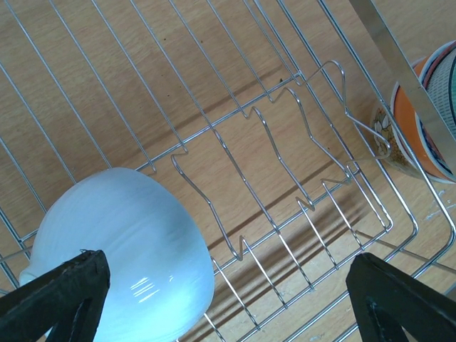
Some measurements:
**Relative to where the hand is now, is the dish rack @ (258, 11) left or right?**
The dish rack @ (258, 11)? right.

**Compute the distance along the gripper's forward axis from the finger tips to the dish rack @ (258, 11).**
26.1 centimeters.

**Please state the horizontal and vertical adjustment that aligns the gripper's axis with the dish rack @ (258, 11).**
Go 3.0 centimeters right and 9.4 centimeters up.

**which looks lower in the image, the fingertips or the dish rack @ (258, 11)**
The fingertips are lower in the image.

